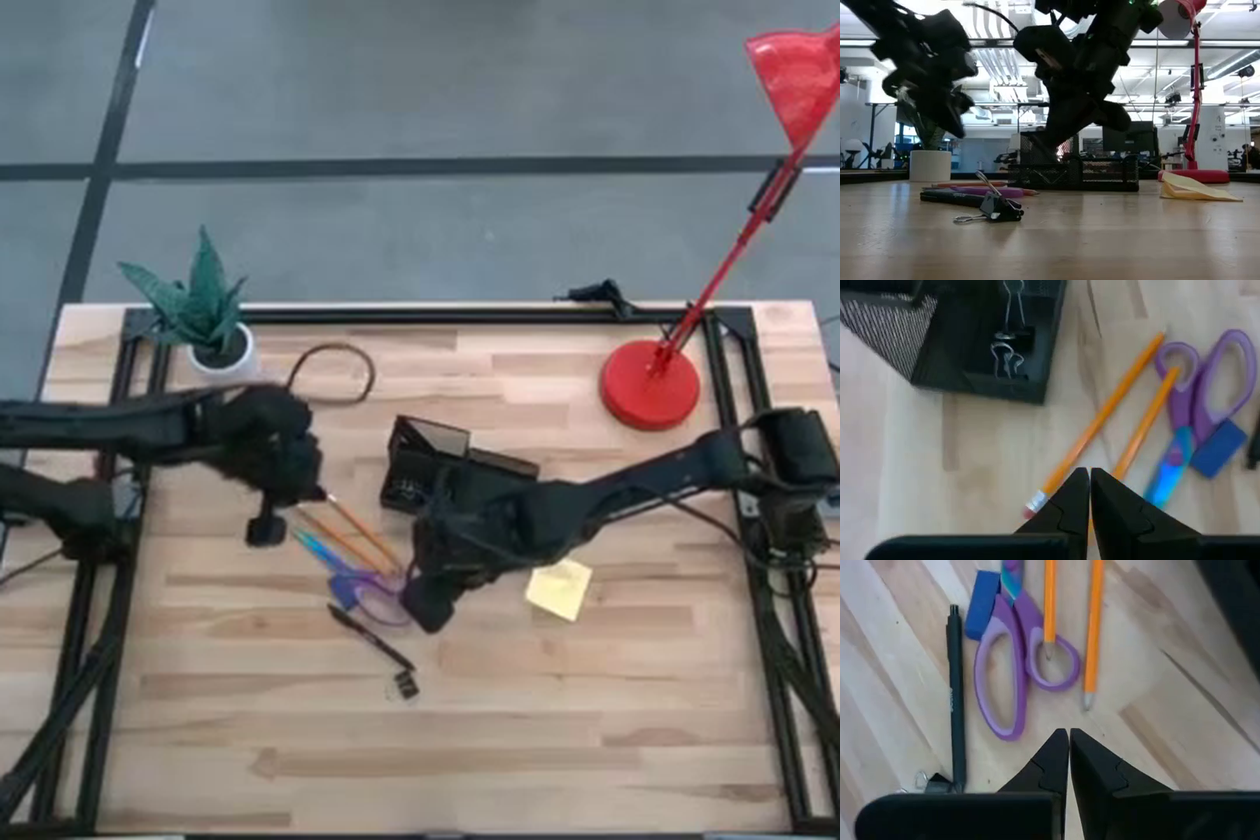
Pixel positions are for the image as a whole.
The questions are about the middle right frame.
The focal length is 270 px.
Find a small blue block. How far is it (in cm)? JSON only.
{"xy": [1218, 449], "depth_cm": 19.3}
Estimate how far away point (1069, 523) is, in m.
0.062
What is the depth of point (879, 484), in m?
0.191
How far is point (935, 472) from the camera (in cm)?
19.4
